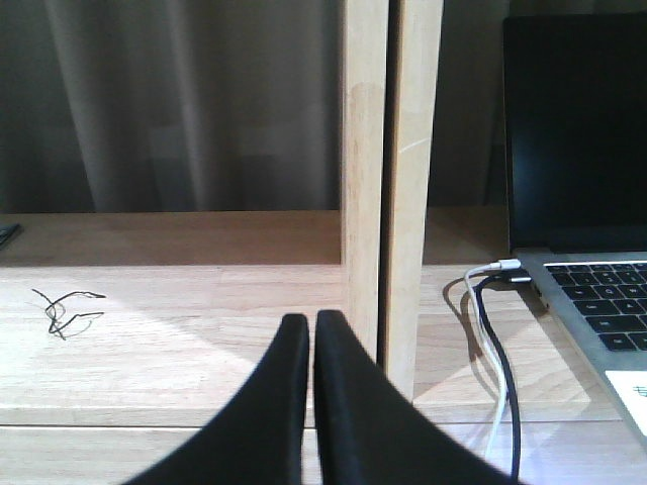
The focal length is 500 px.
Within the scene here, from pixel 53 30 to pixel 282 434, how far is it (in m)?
0.622

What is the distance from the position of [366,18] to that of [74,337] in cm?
31.6

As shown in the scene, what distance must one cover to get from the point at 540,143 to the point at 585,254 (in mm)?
107

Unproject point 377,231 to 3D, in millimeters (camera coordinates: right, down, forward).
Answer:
(35, 5, 263)

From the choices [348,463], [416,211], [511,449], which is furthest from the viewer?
[511,449]

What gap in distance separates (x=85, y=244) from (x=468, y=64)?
0.462 m

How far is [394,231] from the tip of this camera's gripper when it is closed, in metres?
0.154

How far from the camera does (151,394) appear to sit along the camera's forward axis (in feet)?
1.082

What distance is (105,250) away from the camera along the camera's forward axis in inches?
20.04

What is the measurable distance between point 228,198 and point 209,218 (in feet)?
0.322

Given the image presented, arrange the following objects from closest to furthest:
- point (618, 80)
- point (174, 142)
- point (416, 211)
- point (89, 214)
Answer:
point (416, 211) < point (618, 80) < point (89, 214) < point (174, 142)

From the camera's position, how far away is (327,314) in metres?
0.114

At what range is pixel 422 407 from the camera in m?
0.322

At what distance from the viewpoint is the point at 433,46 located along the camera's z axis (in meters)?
0.227

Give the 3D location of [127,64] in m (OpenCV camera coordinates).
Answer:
(-0.218, -0.187, 0.596)

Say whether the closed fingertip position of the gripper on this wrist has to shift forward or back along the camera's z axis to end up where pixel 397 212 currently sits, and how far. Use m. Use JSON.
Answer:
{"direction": "forward", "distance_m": 0.141}

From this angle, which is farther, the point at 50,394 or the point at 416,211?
the point at 50,394

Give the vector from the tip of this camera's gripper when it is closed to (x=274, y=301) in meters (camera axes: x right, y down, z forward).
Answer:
(-0.032, 0.037, 0.298)

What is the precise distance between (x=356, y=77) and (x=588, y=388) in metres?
0.253

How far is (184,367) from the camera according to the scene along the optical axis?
351mm

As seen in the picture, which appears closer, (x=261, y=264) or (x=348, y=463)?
(x=348, y=463)

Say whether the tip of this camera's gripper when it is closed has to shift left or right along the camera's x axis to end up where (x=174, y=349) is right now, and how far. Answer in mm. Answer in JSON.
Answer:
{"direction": "left", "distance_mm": 101}

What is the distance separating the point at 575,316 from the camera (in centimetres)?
37.1

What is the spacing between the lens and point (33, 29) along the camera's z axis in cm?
58.9

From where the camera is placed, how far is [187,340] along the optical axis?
0.377 m

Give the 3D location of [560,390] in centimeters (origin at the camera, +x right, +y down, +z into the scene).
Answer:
(16.0, 10.9, 32.6)

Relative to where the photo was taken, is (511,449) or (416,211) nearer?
(416,211)
